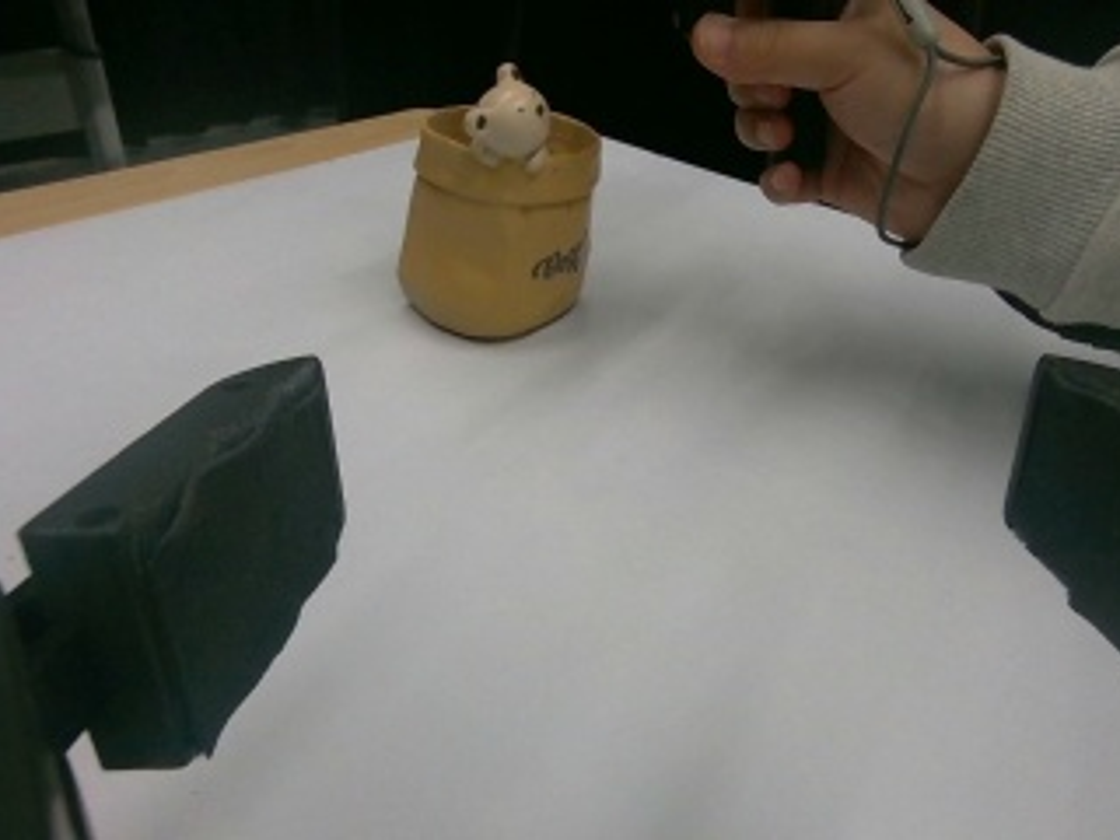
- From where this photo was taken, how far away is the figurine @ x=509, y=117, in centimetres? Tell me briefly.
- From where the picture was taken, the figurine @ x=509, y=117 is about 26.6 cm away.
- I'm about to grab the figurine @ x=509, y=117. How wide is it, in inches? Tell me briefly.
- In reality, the figurine @ x=509, y=117 is 1.1 in wide.
